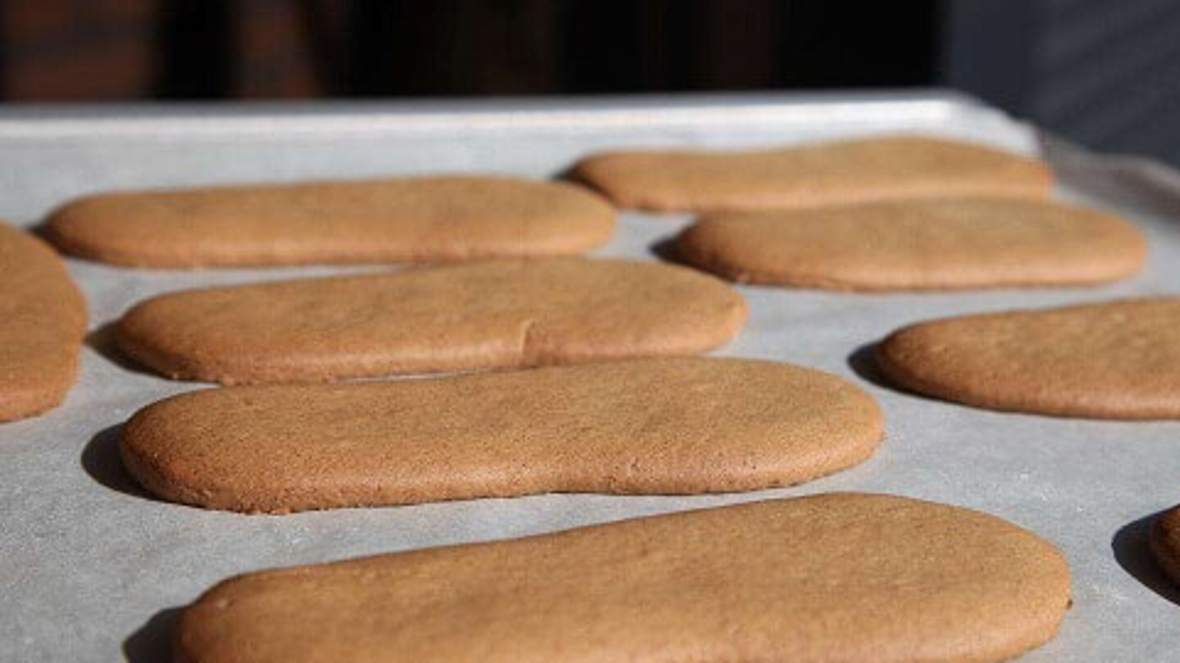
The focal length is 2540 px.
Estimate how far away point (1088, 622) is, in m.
0.341
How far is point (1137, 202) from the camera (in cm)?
52.4
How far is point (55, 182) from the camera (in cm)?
47.4
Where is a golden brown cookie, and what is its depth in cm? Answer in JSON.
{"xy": [624, 612], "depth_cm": 32.3}
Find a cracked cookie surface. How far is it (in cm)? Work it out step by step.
Pixel: (432, 322)
Edge pixels: (118, 337), (742, 303)
Apparent size = √((742 − 118)² + (337 − 303)²) = 625 px
Real size ≈ 10.1 cm
Distance from the camera = focal length × real size / apparent size = 2540 × 10.1 / 625 = 41.0 cm
